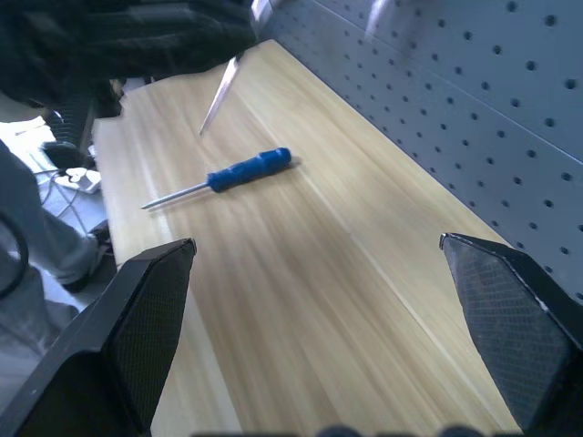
<question>Tell me the distance from the camera to point x=312, y=395. Report lengths in cm.</question>
<answer>23.5 cm.</answer>
<question>I'd like the distance from the camera to point x=163, y=116. Report lengths in cm.</question>
<answer>46.5 cm.</answer>
<question>Point x=119, y=182 is how far from the camera? Report lengths in cm.</question>
<answer>39.3 cm.</answer>
<question>Depth estimate for point x=280, y=146, please. Report lengths in cm.</question>
<answer>39.4 cm.</answer>
